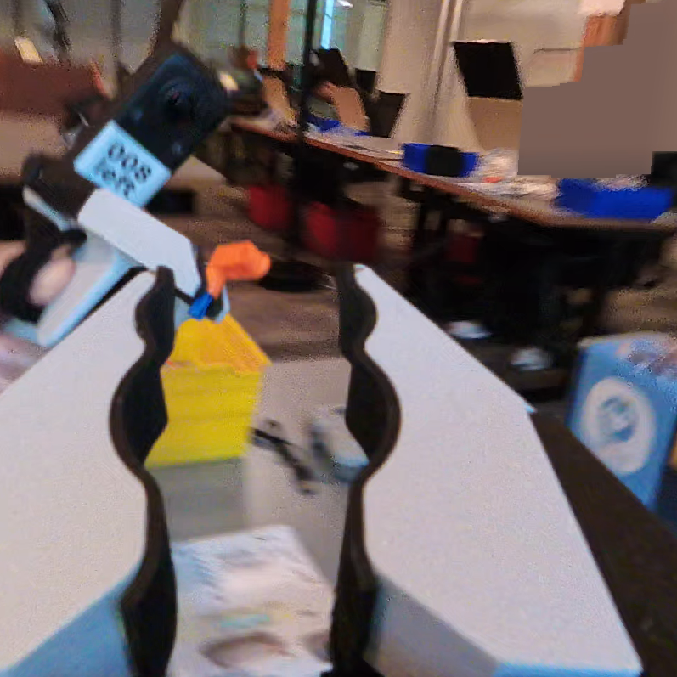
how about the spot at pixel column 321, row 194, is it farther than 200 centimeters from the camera yep
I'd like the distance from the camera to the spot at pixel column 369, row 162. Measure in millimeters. 3287 millimeters
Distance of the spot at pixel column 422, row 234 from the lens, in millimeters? 3665 millimeters
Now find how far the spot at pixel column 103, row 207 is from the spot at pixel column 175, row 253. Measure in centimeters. 4 centimeters
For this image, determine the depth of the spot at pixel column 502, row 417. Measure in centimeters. 10 centimeters
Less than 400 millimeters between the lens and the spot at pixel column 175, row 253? yep
